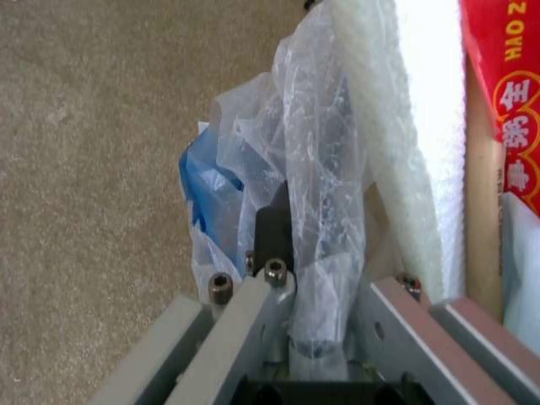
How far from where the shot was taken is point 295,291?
96mm

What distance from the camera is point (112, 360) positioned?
325mm

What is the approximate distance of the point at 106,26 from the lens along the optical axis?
433mm

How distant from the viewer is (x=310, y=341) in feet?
0.301

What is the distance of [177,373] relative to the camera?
0.230 ft

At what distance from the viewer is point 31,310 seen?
1.010 feet

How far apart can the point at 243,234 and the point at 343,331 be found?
2.77 inches

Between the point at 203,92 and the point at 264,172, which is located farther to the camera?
the point at 203,92

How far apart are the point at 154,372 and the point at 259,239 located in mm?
54

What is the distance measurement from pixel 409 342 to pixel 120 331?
0.354m

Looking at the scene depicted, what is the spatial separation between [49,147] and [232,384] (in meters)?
0.418

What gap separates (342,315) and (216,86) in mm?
435

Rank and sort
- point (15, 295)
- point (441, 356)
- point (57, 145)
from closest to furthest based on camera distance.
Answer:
1. point (441, 356)
2. point (15, 295)
3. point (57, 145)

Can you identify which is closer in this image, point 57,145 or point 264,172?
point 264,172

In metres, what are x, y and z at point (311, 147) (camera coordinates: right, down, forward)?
(0.016, -0.017, 0.106)

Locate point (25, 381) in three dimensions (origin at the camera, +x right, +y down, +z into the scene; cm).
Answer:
(-26.5, 14.4, 29.3)

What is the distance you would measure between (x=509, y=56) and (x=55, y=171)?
446 mm

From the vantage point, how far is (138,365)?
2.56 inches

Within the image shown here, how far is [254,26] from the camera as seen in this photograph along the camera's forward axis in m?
0.535

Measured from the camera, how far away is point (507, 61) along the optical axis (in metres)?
0.095

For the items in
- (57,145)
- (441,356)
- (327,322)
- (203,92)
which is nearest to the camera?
(441,356)

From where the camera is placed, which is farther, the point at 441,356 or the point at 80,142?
the point at 80,142

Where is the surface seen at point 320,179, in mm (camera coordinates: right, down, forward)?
(19, -7, 103)
